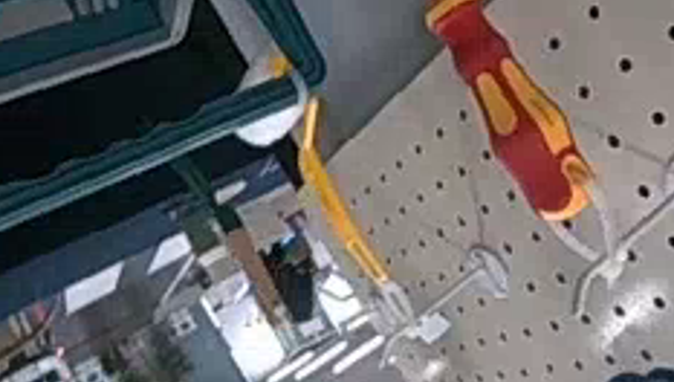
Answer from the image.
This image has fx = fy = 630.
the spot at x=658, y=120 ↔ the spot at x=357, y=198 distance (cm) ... 28.6
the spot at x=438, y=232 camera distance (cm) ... 45.3
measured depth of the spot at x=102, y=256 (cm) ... 178.8
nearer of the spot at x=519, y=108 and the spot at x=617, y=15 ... spot at x=519, y=108
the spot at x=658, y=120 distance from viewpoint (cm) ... 27.4
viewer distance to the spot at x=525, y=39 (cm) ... 31.6
